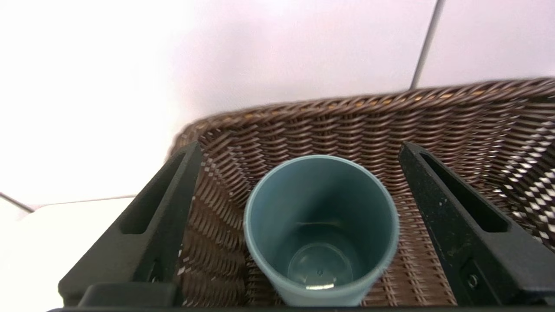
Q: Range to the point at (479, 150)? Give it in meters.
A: Approximately 0.236 m
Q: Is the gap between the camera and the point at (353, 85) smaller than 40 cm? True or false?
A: True
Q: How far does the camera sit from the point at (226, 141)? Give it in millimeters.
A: Approximately 221 mm
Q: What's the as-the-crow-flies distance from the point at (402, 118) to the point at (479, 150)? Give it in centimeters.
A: Approximately 8.4 cm
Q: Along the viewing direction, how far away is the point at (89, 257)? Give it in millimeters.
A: Approximately 68 mm
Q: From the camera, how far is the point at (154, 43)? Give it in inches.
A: Approximately 6.9 in
